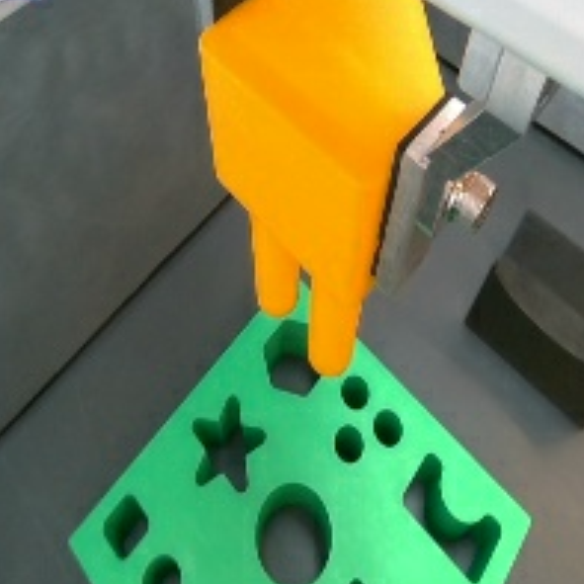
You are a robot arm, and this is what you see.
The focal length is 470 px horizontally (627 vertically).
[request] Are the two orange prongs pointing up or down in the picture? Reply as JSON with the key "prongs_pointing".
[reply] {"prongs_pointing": "down"}
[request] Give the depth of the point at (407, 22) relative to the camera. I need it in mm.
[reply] about 141 mm
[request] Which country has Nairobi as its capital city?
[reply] Kenya
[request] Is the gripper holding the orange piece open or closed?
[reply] It is closed on the orange piece.
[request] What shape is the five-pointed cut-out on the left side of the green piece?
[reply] A star
